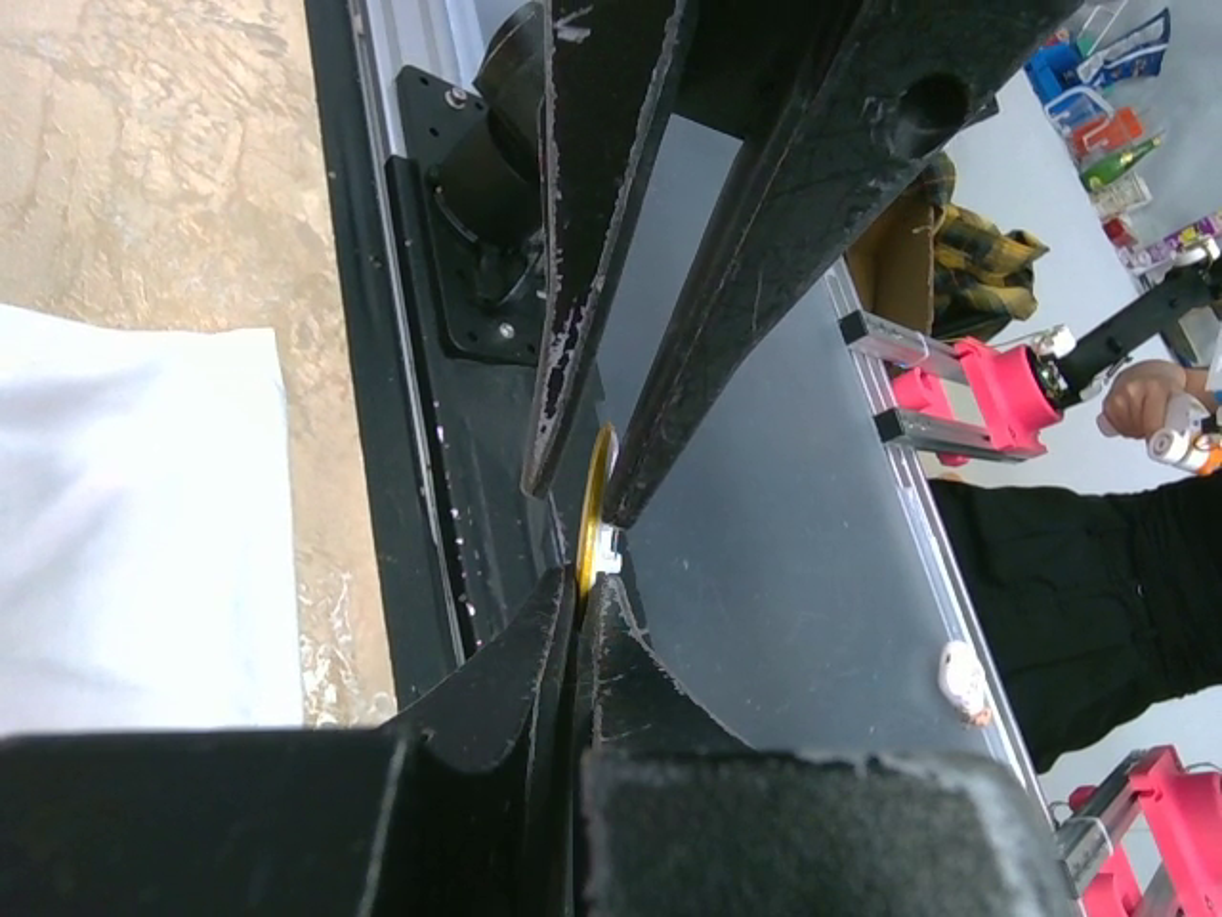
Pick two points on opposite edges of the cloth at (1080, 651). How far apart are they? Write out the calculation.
Physical size ≈ 32.6 cm
Endpoints: (1077, 496), (1082, 748)
Size in the image = √((1082 − 1077)² + (748 − 496)²) = 252 px
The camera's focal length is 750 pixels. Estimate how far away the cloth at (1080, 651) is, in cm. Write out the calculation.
Depth = focal length × physical size / size in the image = 750 × 32.6 / 252 = 97.0 cm
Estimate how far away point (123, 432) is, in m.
0.271
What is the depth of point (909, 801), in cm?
3.1
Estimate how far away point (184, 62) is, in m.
0.357
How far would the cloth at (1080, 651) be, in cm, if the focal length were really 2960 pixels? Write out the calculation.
Depth = focal length × physical size / size in the image = 2960 × 32.6 / 252 = 382.9 cm
